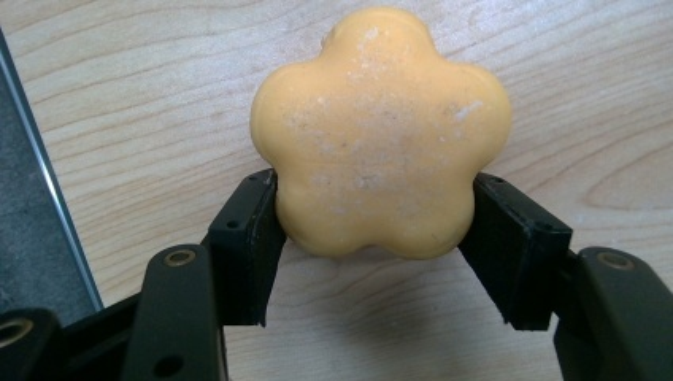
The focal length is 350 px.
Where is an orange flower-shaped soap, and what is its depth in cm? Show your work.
Location: (381, 119)
Endpoints: (277, 70), (472, 218)
Size in pixels = sqrt((472 - 277)**2 + (218 - 70)**2) = 245 px
Real size ~ 5.7 cm
Distance from the camera = focal length * real size / size in pixels = 350 * 5.7 / 245 = 8.1 cm
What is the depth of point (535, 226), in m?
0.068
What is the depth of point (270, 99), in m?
0.077
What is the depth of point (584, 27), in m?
0.100
